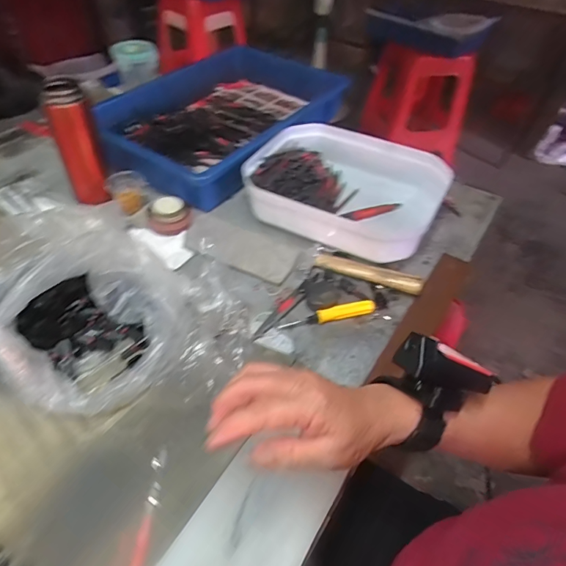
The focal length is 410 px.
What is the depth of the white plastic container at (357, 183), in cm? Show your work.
Edge pixels: (249, 158), (433, 220)
Real size across the line of sight ≈ 29.2 cm
Size in the image = √((433 - 249)² + (220 - 158)²) = 194 px
Depth = focal length · real size / size in the image = 410 · 29.2 / 194 = 61.7 cm
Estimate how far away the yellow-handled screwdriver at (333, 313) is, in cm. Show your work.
Edge pixels: (281, 326), (376, 306)
Real size across the line of sight ≈ 11.6 cm
Size in the image = √((376 - 281)² + (326 - 306)²) = 97 px
Depth = focal length · real size / size in the image = 410 · 11.6 / 97 = 49.0 cm
